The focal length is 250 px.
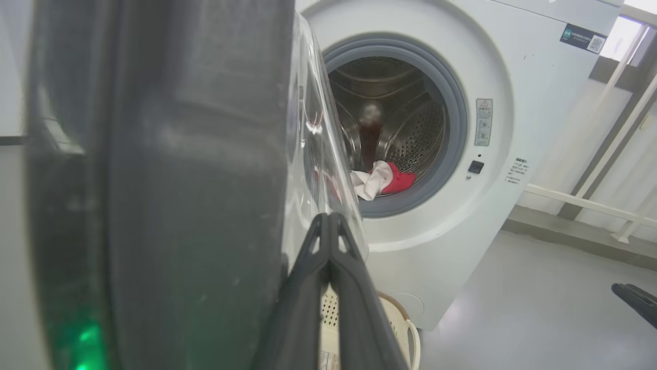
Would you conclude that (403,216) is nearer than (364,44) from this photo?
No

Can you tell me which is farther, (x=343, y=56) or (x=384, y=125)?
(x=384, y=125)

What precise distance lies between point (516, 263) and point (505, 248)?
0.301ft

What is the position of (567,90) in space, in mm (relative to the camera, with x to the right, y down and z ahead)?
(376, -141, 371)

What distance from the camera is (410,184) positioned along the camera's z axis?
552 mm

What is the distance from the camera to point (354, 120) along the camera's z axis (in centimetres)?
75.2

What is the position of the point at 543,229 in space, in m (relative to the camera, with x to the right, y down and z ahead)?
(1.075, 0.247, 1.202)

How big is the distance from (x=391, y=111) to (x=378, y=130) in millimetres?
69

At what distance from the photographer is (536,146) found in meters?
0.409

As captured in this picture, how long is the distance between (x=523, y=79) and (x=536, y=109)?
54 millimetres

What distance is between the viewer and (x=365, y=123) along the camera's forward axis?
29.47 inches

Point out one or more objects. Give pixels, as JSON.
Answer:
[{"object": "door", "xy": [179, 179]}]

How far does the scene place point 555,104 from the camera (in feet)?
1.249

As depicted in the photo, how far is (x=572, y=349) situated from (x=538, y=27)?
34.31 inches

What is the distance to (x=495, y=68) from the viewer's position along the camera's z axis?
0.380m

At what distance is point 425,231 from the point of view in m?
0.521

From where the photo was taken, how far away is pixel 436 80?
1.329 feet

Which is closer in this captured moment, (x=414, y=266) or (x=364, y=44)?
(x=364, y=44)
